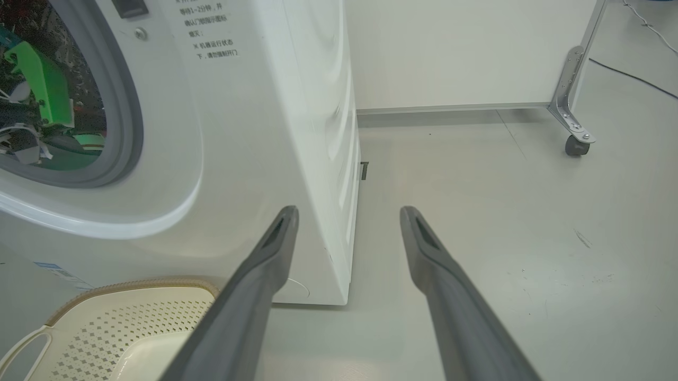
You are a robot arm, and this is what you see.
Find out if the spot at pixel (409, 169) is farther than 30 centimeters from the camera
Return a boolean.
True
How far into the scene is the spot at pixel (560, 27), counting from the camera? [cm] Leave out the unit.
57.7
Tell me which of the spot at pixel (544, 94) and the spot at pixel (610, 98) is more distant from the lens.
spot at pixel (610, 98)
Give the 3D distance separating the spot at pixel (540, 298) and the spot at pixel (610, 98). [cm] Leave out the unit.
85.8
